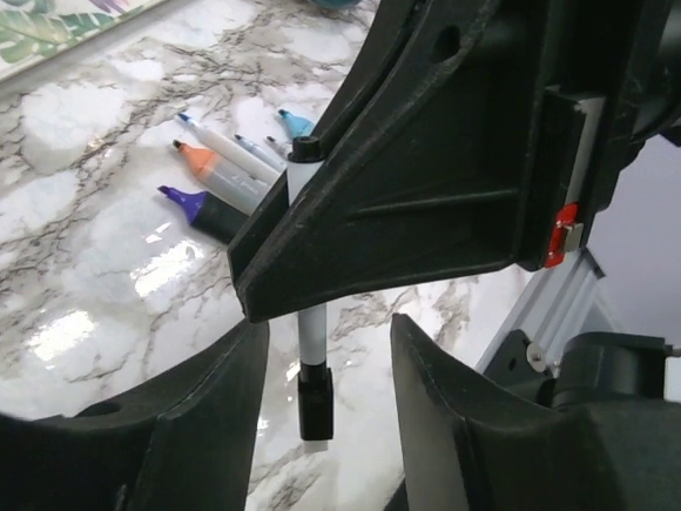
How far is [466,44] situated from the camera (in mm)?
100

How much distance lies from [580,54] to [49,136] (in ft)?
0.941

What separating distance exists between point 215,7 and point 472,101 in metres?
0.343

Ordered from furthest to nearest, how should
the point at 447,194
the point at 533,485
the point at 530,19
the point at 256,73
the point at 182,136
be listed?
1. the point at 256,73
2. the point at 182,136
3. the point at 447,194
4. the point at 530,19
5. the point at 533,485

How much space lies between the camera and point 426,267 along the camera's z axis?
0.439 ft

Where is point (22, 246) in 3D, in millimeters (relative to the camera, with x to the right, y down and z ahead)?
(-172, -5, 250)

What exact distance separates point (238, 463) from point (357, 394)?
0.770 ft

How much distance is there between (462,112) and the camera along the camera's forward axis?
0.392 ft

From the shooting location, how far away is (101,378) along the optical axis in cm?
24.9

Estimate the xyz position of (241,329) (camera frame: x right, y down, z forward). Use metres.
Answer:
(-0.027, 0.020, 0.126)

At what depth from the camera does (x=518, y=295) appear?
48.6cm

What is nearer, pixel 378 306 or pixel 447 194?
pixel 447 194

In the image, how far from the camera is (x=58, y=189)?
0.270 metres

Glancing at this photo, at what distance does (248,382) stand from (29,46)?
283 millimetres

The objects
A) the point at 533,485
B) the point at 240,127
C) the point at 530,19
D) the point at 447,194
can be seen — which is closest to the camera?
the point at 533,485

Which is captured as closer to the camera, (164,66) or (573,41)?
(573,41)

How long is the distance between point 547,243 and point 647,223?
50.7 cm

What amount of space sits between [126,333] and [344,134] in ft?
0.672

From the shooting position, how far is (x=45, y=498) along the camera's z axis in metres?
0.046

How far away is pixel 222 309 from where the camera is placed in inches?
11.85

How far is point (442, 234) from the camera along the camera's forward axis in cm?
13.6

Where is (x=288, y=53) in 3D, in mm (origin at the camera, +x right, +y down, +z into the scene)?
(-47, -181, 416)

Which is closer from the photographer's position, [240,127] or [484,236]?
[484,236]
